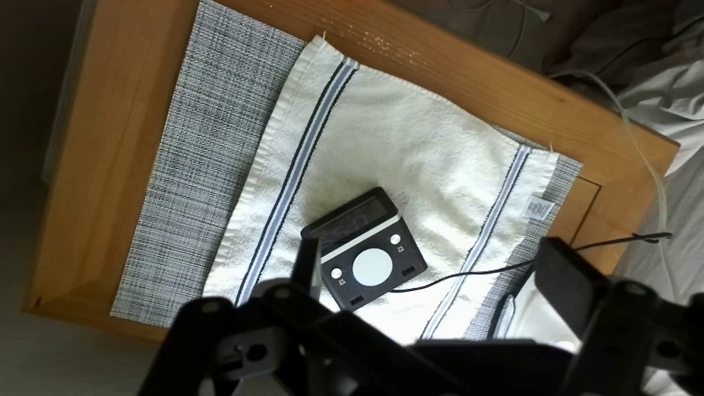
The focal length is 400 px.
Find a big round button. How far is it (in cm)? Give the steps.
Pixel: (373, 267)
Endpoints: (358, 281), (386, 253)
Size in the image = √((386 − 358)² + (281 − 253)²) = 40 px
True size ≈ 4.0 cm
Depth = focal length × true size ÷ size in the image = 400 × 4.0 ÷ 40 = 40.0 cm
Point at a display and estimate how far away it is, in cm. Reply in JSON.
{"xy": [353, 220], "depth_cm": 41.1}
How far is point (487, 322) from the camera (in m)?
0.521
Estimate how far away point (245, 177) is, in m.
0.417
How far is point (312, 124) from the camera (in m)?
0.409
